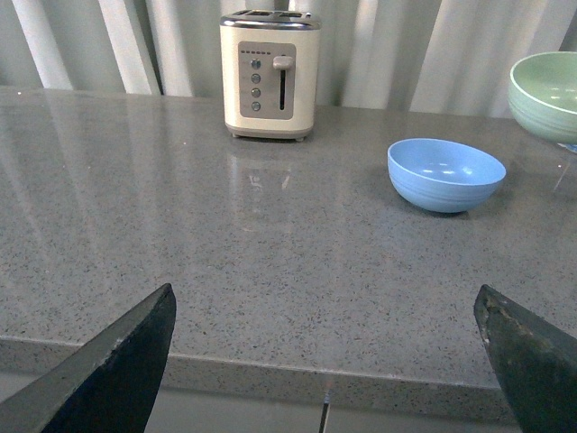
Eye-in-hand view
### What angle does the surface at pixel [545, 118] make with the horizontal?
~68°

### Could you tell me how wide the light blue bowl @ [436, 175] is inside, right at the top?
~12.4 cm

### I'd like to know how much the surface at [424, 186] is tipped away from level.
~73°

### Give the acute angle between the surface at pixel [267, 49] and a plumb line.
~7°

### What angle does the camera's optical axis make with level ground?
~32°

